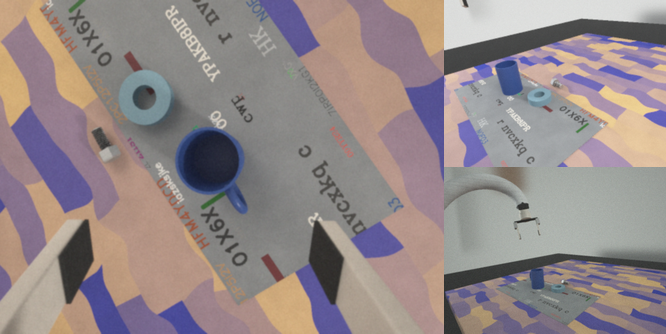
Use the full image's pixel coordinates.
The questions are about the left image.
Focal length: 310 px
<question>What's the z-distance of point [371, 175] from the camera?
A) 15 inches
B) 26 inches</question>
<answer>A</answer>
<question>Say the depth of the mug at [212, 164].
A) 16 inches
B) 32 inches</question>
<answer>A</answer>
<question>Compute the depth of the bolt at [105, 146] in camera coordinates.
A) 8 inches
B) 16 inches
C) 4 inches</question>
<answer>B</answer>
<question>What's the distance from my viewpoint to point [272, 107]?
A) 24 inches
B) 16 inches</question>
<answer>B</answer>
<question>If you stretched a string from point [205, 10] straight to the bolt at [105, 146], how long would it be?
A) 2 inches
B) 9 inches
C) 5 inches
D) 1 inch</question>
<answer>B</answer>
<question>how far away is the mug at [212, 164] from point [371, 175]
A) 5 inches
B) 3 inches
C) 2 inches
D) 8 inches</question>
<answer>D</answer>
